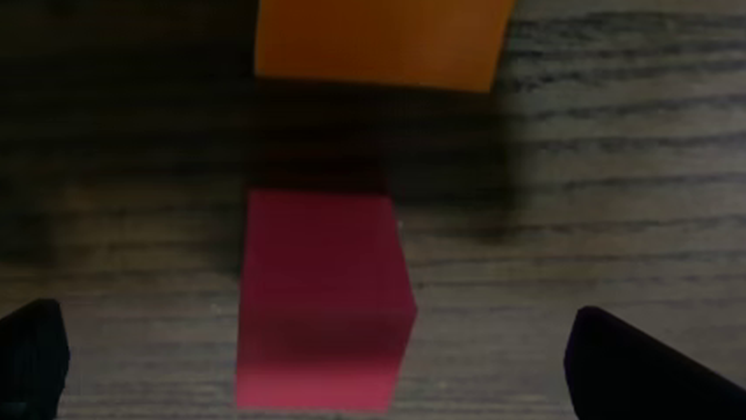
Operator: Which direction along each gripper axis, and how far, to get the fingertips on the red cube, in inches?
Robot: I'd say 0.1 inches right, 0.6 inches up and 0.2 inches back.
